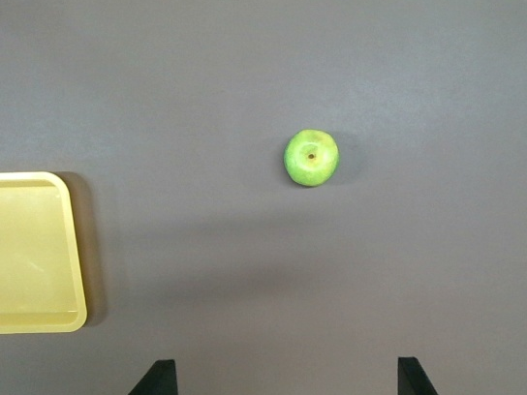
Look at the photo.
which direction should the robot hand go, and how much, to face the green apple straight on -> 1.3 cm to the right and 12.1 cm up.
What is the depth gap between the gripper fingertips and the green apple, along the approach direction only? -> 37.2 cm.
